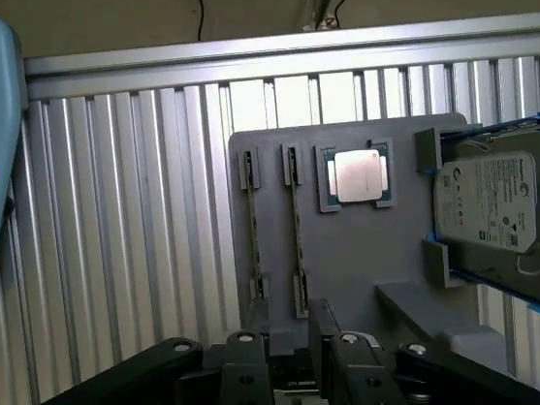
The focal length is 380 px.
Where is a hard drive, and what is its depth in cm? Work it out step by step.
Location: (502, 180)
Edge pixels: (501, 129), (501, 287)
Apparent size = 287 - 129 = 158 px
Actual size ≈ 10.2 cm
Distance = focal length * actual size / apparent size = 380 * 10.2 / 158 = 24.5 cm
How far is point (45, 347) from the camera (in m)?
0.346
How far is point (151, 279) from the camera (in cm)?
34.4
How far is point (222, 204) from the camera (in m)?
0.341
